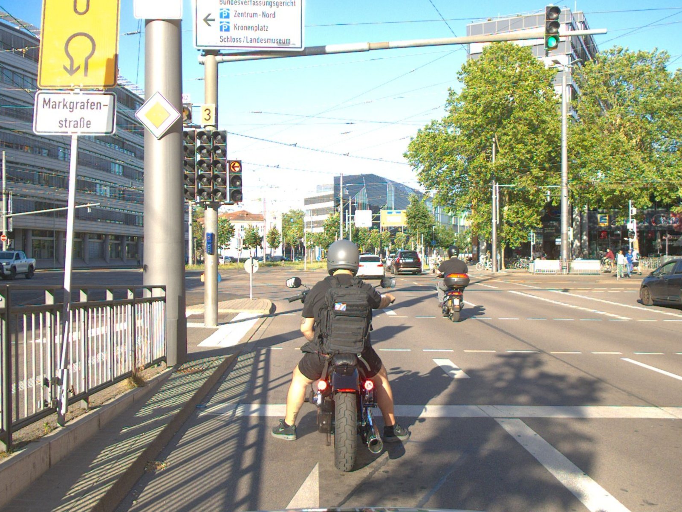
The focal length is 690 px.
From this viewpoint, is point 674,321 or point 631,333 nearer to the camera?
point 631,333

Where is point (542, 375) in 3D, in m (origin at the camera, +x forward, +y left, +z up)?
(8.88, -2.60, -1.47)

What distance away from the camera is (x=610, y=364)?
9951 millimetres

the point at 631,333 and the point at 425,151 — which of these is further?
the point at 425,151

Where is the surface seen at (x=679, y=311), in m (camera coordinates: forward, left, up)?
(19.34, -9.49, -1.48)

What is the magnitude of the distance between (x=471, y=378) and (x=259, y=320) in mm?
7482

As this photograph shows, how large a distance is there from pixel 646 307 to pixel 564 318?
16.0 ft

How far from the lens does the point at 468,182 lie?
6533cm

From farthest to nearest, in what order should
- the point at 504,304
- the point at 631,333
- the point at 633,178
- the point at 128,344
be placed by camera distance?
the point at 633,178 > the point at 504,304 > the point at 631,333 > the point at 128,344

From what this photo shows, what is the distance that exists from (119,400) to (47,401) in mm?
1201

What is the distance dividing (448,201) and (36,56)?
64.6 metres

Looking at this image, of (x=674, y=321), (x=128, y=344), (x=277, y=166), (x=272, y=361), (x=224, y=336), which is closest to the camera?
(x=128, y=344)

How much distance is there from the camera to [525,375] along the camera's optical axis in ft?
29.6

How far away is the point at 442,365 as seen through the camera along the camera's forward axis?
9.54 meters

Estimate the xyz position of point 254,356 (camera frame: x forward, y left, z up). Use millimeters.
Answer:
(10041, 1266, -1402)

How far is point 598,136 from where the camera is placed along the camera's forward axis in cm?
6182

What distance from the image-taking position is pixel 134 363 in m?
6.86

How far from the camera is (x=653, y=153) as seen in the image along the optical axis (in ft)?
203

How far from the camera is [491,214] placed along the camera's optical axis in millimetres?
66031

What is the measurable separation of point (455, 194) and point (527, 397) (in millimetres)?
62827

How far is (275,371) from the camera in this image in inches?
354

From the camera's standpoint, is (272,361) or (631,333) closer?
(272,361)

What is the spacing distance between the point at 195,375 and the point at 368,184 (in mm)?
36183
